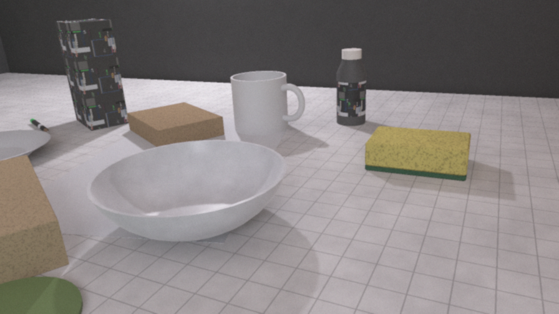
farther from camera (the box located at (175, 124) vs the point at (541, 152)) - The box located at (175, 124)
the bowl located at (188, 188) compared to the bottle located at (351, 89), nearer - The bowl
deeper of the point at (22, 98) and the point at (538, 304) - The point at (22, 98)
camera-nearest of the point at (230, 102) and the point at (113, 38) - The point at (113, 38)
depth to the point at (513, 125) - 0.650m
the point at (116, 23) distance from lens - 1.177m
